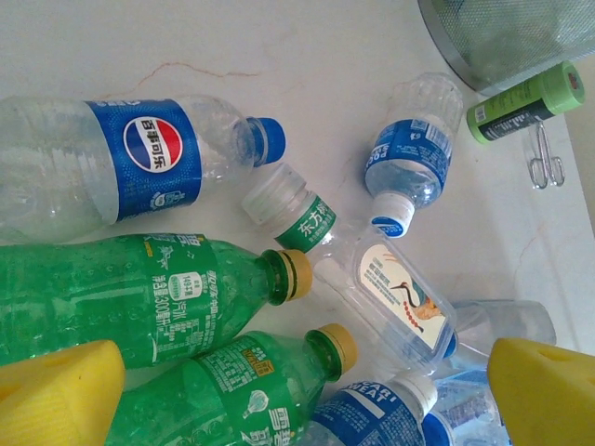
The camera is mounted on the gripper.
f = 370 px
Q: If I'm looking through this camera, how far away is point (522, 206), in cm?
A: Somewhere near 48.0cm.
Q: If I'm looking through this camera, how far away is point (176, 39), in cm?
A: Somewhere near 24.7cm.
Q: If I'm looking through this camera, how far away is point (108, 206), in cm?
A: Somewhere near 15.9cm.
Q: If I'm looking through this camera, how far away is point (299, 326), in cm?
A: Somewhere near 24.9cm.
